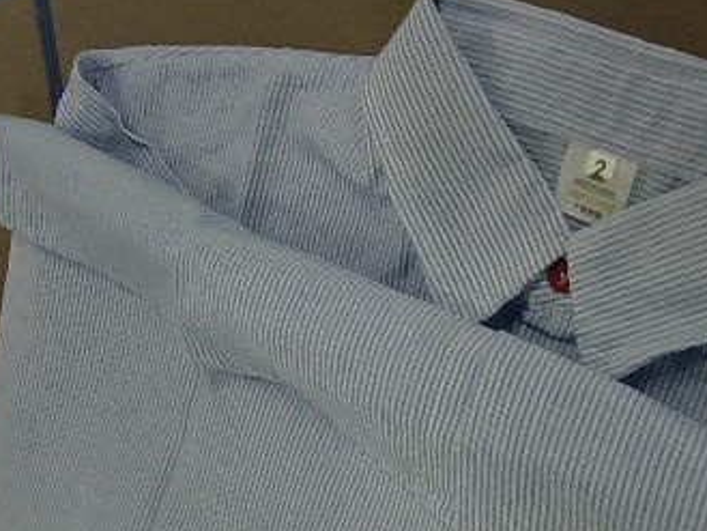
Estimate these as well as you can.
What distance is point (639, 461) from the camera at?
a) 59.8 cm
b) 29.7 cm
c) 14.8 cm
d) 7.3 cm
b
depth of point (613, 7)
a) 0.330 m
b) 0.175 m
a
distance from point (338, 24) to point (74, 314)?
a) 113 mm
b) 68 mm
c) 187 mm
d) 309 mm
c
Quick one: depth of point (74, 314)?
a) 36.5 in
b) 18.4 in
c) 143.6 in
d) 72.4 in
b
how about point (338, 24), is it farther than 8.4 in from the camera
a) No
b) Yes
b
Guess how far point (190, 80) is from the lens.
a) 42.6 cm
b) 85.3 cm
a
